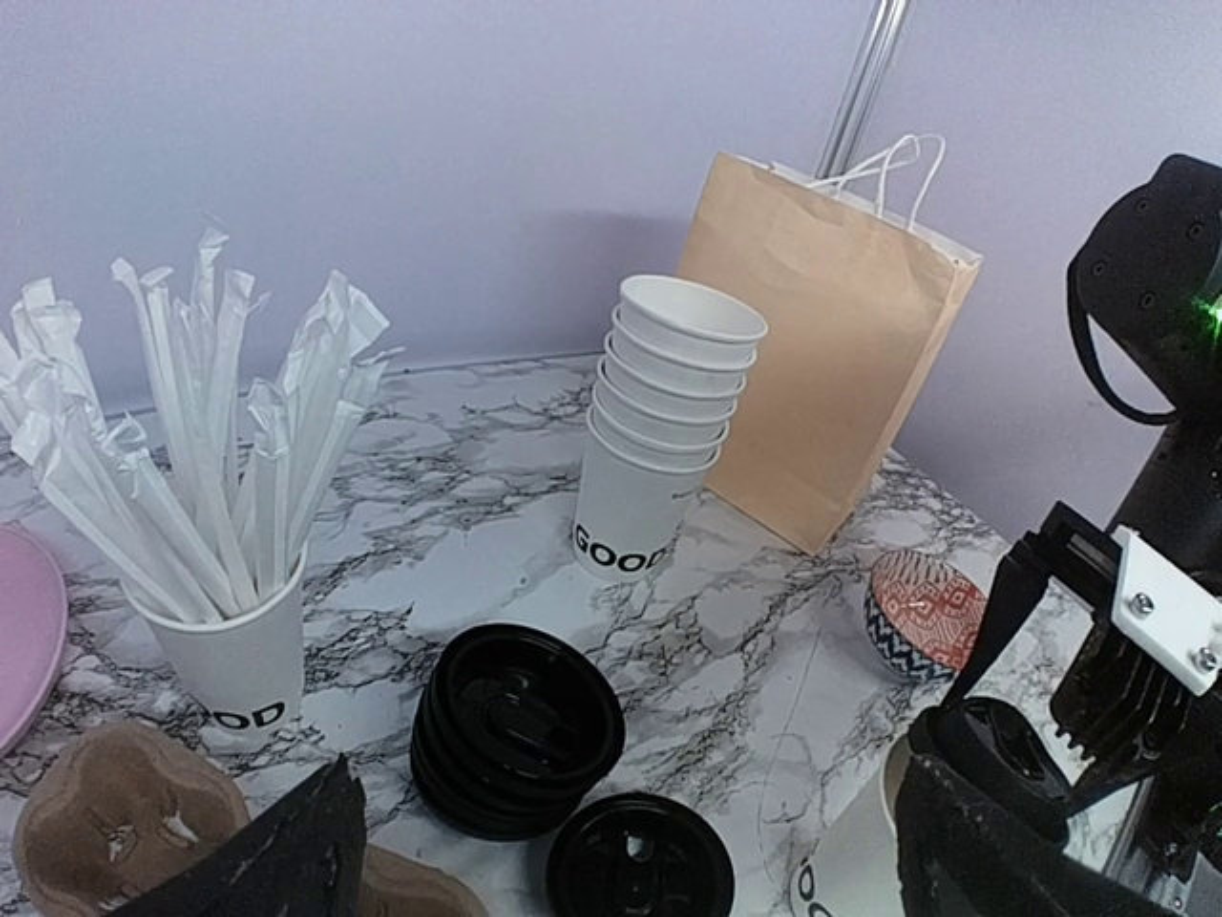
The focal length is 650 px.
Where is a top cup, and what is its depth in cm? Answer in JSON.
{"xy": [680, 333], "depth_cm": 33.1}
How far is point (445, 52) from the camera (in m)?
0.455
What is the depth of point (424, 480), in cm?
48.3
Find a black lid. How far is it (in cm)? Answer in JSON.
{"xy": [638, 854], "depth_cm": 28.1}
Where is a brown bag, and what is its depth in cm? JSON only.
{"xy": [860, 291], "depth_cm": 42.8}
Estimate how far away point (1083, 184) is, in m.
0.547
